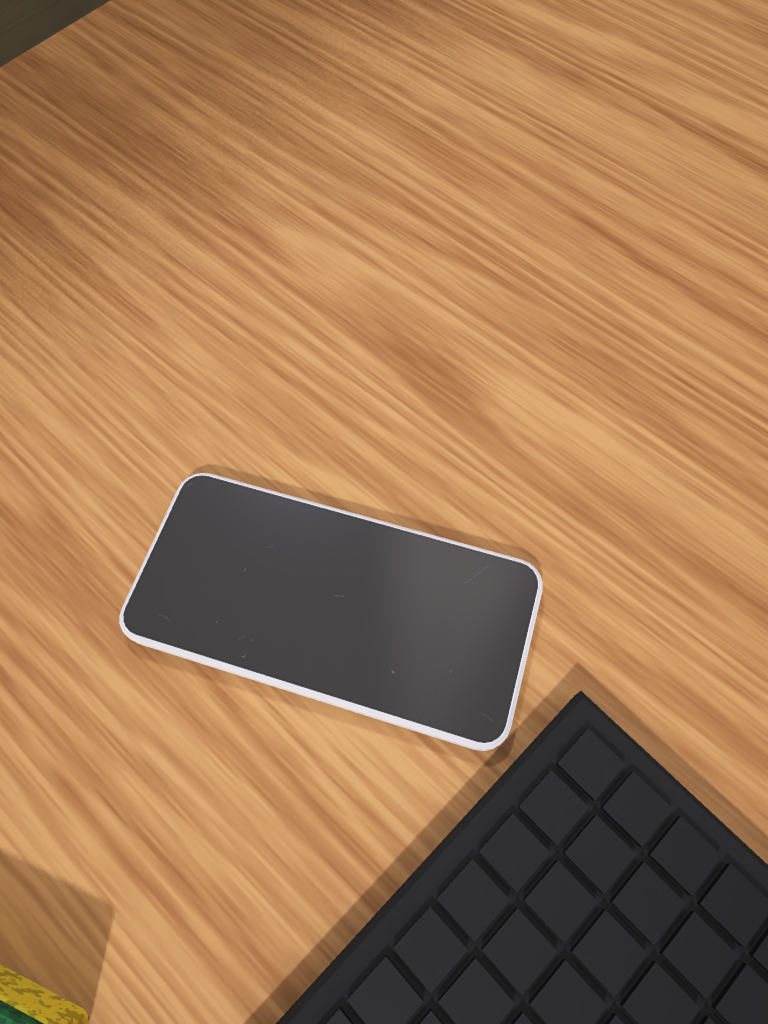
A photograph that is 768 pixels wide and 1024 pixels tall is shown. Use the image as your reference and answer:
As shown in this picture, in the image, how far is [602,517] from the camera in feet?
0.958

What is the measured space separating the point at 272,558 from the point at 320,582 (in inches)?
0.84

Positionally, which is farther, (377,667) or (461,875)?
(377,667)

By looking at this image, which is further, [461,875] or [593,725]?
[593,725]

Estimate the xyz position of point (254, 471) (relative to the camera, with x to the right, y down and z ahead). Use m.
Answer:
(-0.055, -0.017, 0.303)

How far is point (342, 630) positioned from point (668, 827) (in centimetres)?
12.7

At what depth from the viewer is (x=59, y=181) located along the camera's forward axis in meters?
0.375

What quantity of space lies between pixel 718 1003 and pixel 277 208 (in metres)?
0.368

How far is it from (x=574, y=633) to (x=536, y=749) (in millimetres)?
50

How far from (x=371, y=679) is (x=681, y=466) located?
0.157 metres

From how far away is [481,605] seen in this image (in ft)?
0.884

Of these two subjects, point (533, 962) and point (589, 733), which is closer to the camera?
point (533, 962)

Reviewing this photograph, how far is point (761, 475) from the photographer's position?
0.298 m

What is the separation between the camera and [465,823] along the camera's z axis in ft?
0.769

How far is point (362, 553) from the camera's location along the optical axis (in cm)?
27.9

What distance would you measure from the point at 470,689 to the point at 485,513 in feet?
0.241

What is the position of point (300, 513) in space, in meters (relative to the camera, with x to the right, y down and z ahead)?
(-0.033, 0.001, 0.286)

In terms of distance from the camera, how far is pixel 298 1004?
216mm

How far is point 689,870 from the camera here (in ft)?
0.736

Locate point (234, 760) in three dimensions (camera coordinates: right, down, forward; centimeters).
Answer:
(-5.3, 8.9, 25.6)

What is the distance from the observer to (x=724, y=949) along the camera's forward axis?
21.6cm
